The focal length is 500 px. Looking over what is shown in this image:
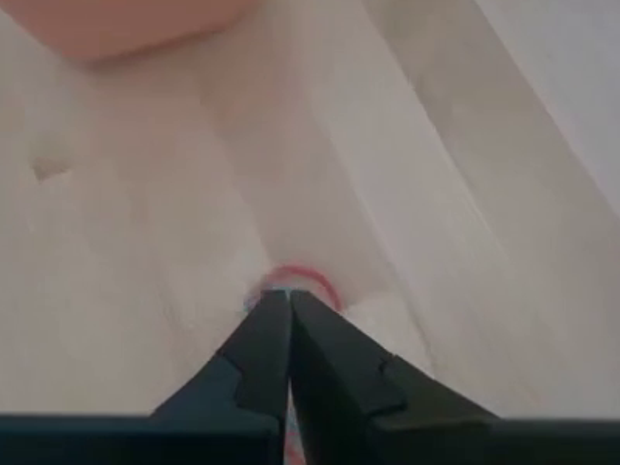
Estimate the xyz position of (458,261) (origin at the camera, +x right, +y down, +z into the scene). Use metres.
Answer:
(0.061, 0.012, 0.224)

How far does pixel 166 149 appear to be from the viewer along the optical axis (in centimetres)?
24.1

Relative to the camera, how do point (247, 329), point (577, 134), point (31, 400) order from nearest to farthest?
point (247, 329)
point (31, 400)
point (577, 134)

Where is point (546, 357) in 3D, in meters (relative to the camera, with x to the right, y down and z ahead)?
(0.091, 0.049, 0.212)

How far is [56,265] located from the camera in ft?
0.728

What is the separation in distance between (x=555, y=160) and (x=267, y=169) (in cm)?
12.6

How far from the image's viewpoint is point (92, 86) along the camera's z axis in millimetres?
252

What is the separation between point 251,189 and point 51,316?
109mm

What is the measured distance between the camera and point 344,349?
8.0cm

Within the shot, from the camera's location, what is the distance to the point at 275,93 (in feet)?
0.821

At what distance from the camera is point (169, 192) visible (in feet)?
0.767

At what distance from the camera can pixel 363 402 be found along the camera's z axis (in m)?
0.064

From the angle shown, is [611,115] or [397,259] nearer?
[397,259]

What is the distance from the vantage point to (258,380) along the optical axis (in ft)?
0.224

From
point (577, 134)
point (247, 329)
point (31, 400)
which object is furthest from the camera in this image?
point (577, 134)

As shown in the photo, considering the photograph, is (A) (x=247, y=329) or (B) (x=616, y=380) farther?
(B) (x=616, y=380)

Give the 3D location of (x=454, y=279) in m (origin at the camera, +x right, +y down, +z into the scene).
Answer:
(0.059, 0.020, 0.222)

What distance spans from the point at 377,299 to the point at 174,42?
0.550 feet

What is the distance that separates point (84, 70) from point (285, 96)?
0.110 m

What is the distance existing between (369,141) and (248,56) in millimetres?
77

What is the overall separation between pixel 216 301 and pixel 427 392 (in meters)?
0.161

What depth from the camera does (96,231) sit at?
22.8cm
